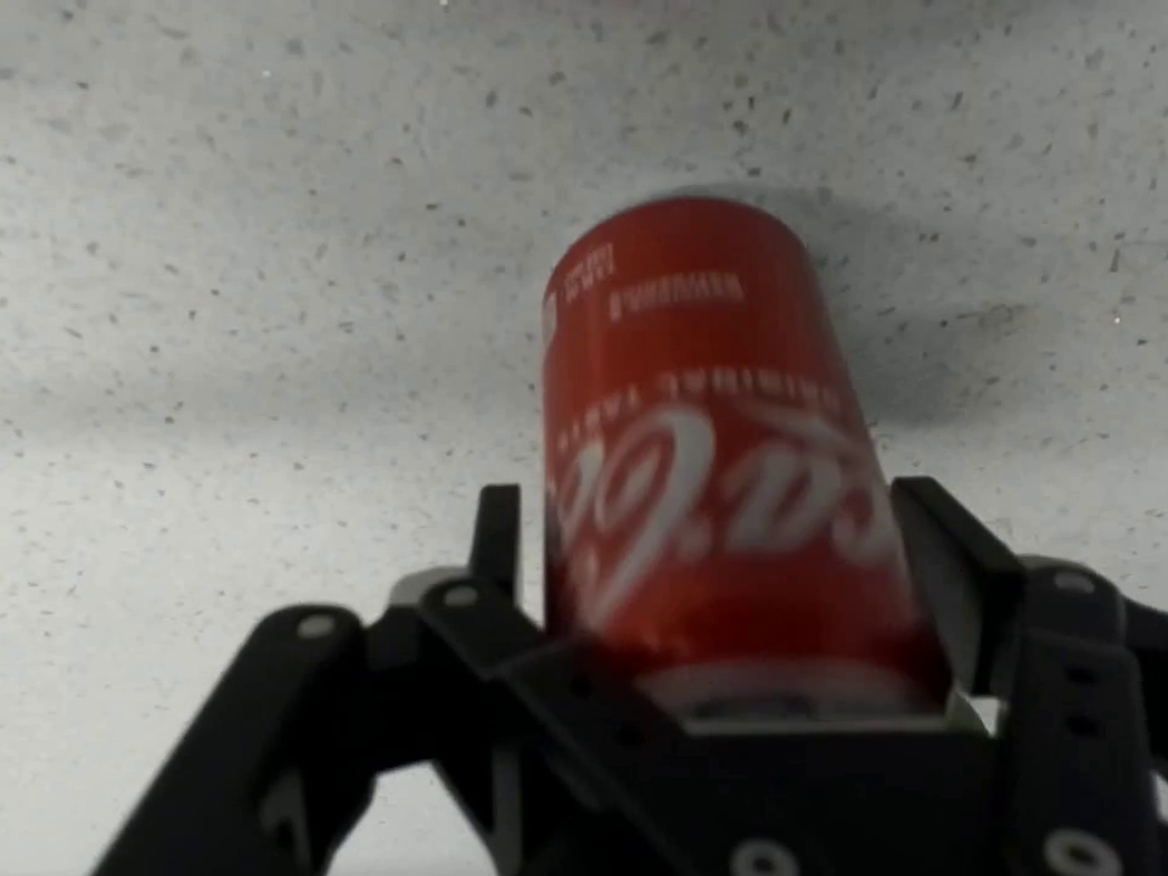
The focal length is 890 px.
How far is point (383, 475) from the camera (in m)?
0.232
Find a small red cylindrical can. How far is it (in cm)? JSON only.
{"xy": [725, 567], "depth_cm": 12.8}
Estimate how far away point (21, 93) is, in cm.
16.0
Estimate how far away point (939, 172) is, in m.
0.167
